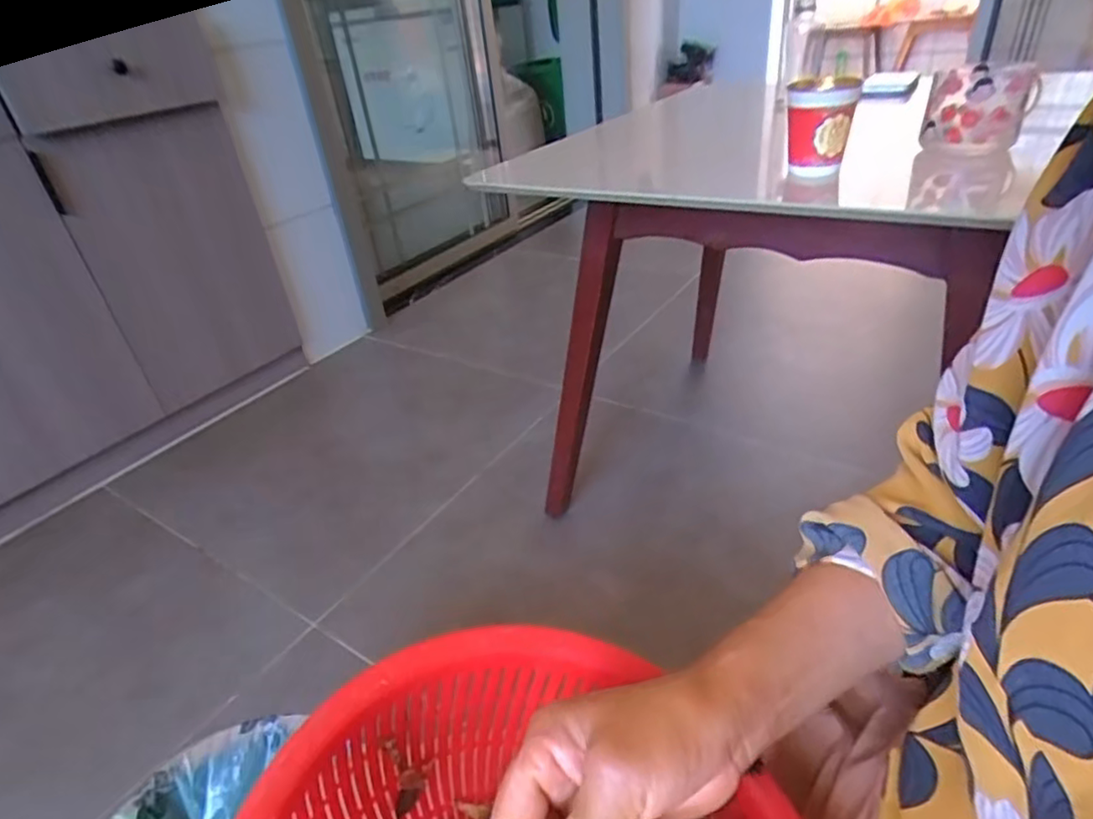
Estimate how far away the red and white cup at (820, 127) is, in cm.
62.7
